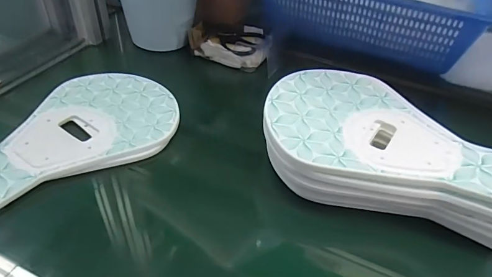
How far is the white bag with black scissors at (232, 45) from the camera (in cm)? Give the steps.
Edges: (189, 45), (266, 49)
Actual size across the view ~ 12.5 cm
Size in the image = sqrt((266 - 189)**2 + (49 - 45)**2) = 77 px
Focal length ~ 360 px
Depth = focal length * actual size / size in the image = 360 * 12.5 / 77 = 58.4 cm
